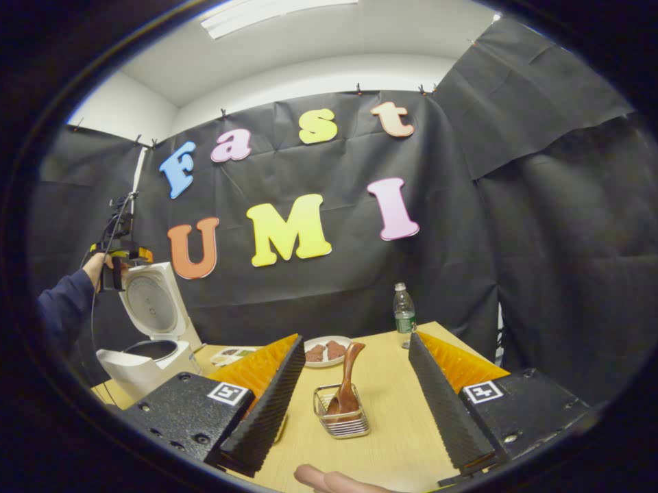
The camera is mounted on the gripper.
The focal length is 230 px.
camera range gap the surface at (475, 270) over the surface at (541, 276) (centimeters): 29
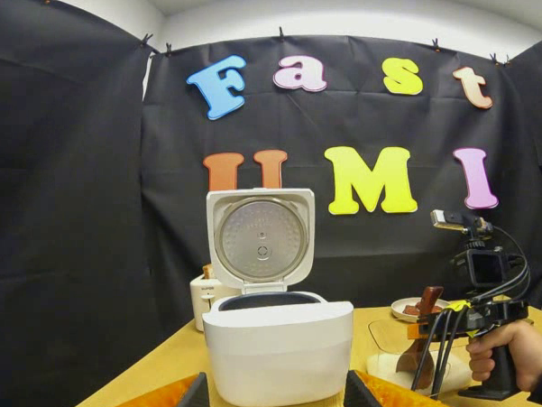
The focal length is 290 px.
camera range gap the surface at (322, 291) over the surface at (48, 252) (centimeters): 28
